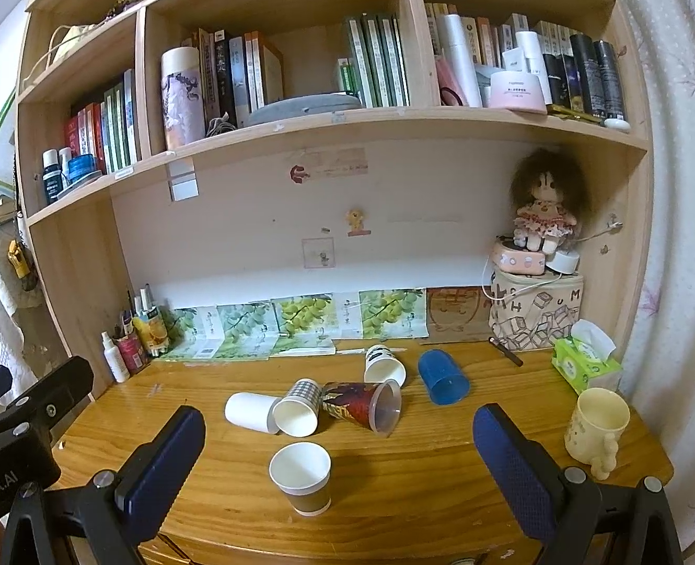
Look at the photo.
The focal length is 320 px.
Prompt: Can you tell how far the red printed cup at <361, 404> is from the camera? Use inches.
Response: I'd say 17.5 inches.

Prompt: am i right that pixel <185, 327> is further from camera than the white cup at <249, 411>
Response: yep

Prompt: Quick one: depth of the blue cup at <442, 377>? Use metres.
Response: 0.494 metres from the camera.

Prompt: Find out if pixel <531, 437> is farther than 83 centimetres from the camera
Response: nope

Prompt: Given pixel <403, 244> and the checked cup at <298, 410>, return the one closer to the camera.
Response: I'd say the checked cup at <298, 410>.

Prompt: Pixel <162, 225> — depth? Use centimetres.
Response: Somewhere near 72.3 centimetres.

